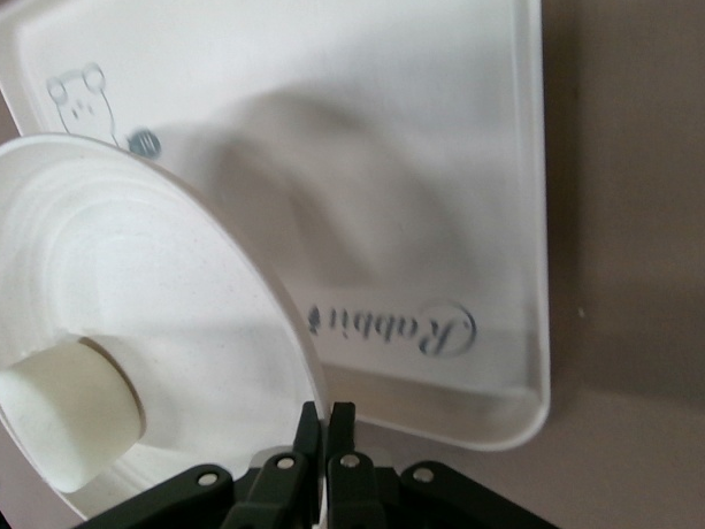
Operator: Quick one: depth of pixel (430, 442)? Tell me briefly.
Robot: The camera is 220 mm from pixel (430, 442).
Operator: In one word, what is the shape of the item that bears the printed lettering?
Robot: Rectangular
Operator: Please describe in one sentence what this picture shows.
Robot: A black gripper is positioned at the rim of a round white dish holding a pale, rounded object, beside a white tray decorated with a cartoon animal and lettering.
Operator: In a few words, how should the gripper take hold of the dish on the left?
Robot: Grip its rim gently, keeping it level.
